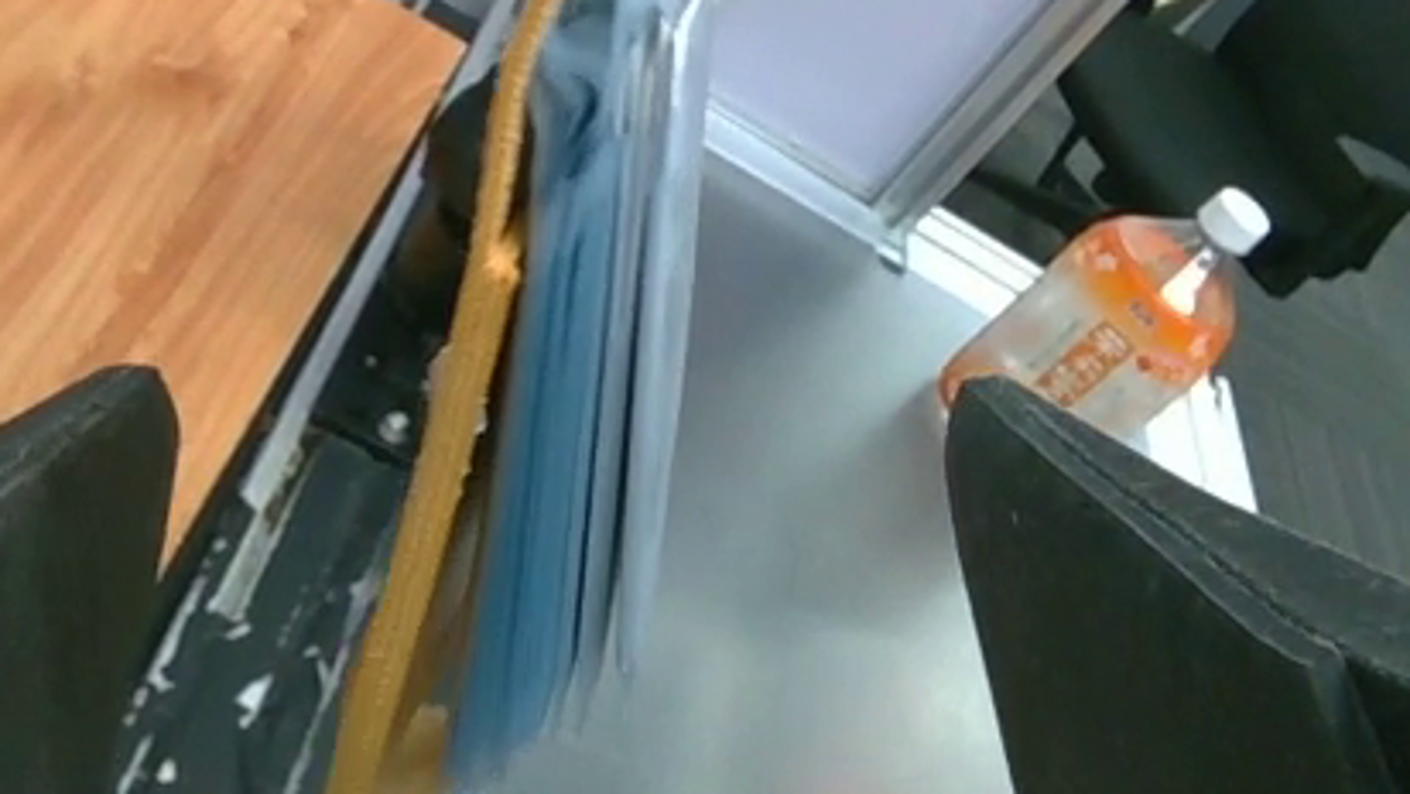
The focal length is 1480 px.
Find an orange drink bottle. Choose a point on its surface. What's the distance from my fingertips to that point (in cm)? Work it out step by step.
Where the fingertips would meet: pixel (546, 374), depth ≈ 14.9 cm
Orange drink bottle: pixel (1096, 326), depth ≈ 77.7 cm
Ahead = object depth - fingertip depth = 77.7 - 14.9 = 62.8 cm
Right of the fingertips ≈ 28.7 cm
Down from the fingertips ≈ 5.4 cm
Straight-line distance = √(ahead² + right² + down²) = √(62.8² + 28.7² + 5.4²) = 69.3 cm
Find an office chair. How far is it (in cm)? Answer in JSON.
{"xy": [1401, 39], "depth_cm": 238.4}
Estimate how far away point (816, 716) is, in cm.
66.2
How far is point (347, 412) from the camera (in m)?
0.650
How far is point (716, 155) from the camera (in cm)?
94.2
